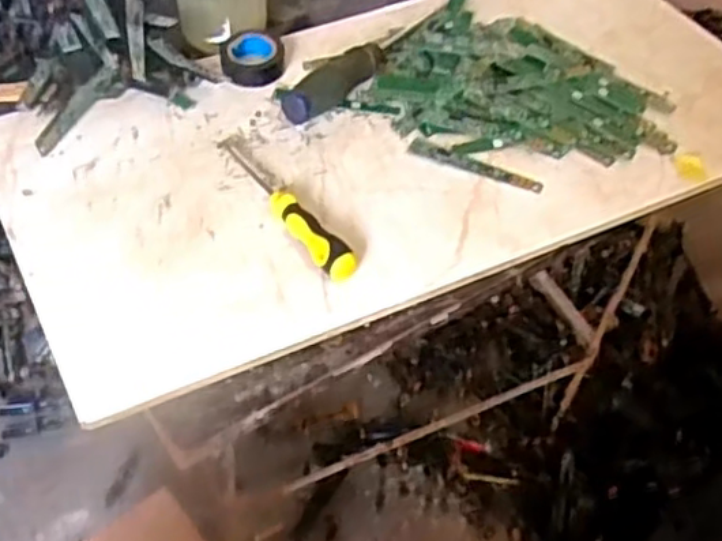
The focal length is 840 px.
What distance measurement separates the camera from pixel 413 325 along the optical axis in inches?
21.12

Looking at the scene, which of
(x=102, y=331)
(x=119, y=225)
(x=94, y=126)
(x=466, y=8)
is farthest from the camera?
(x=466, y=8)

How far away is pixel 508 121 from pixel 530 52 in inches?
3.51

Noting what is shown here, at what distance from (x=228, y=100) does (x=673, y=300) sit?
670 mm

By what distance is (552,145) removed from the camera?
628 millimetres

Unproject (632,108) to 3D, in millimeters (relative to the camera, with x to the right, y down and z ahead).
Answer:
(199, -118, 655)

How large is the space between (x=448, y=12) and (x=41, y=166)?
14.00 inches

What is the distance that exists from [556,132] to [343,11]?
23.4 centimetres

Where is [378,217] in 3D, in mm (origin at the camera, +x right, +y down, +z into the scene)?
(11, -35, 575)

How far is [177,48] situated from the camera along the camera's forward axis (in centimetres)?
66.8

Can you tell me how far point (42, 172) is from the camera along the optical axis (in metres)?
0.576

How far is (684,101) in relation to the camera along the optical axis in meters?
0.680

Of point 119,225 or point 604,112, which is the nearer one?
point 119,225

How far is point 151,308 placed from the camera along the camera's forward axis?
1.683 feet

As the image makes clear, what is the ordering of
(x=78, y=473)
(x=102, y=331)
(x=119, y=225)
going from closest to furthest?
(x=102, y=331) → (x=119, y=225) → (x=78, y=473)

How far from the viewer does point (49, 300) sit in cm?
50.6

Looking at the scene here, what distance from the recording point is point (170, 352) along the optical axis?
492mm

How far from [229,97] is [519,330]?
0.515 metres

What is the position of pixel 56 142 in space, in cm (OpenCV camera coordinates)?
(-21.8, -9.2, 59.2)

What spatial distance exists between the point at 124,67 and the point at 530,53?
12.40 inches

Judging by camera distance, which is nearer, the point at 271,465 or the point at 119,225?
the point at 119,225

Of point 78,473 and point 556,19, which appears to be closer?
point 556,19

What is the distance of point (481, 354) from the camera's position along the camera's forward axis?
102.1 centimetres
